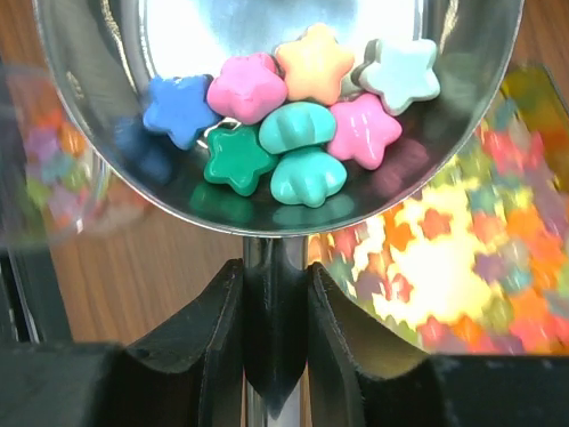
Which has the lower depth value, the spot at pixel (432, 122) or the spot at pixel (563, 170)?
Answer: the spot at pixel (432, 122)
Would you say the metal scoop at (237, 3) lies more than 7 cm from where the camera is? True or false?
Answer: true
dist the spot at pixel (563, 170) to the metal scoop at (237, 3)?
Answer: Estimated: 23.1 cm.
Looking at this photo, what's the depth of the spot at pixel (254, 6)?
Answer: It's 12.9 cm away.
